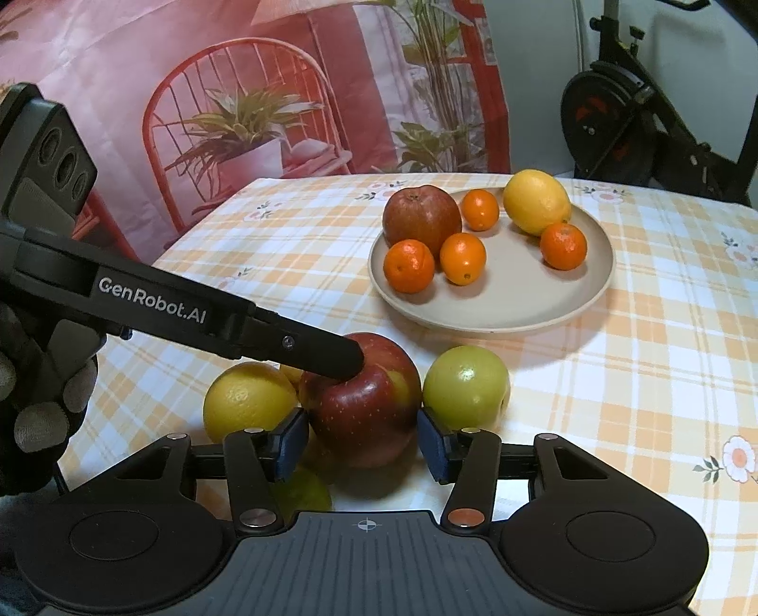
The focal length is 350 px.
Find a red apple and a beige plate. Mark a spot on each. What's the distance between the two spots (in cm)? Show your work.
Red apple: at (422, 216), depth ≈ 25.8 cm
Beige plate: at (512, 299), depth ≈ 23.8 cm
Offset across the image ≈ 9.0 cm
Depth offset = 25.8 - 23.8 = 2.0 cm
Distance = √(offset across the image² + depth offset²) = √(9.0² + 2.0²) = 9.2 cm
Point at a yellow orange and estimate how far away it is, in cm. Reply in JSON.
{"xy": [249, 401], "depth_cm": 18.1}
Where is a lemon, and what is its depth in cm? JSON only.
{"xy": [536, 202], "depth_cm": 24.6}
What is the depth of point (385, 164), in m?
0.799
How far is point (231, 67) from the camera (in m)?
0.514
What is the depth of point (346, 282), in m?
0.313
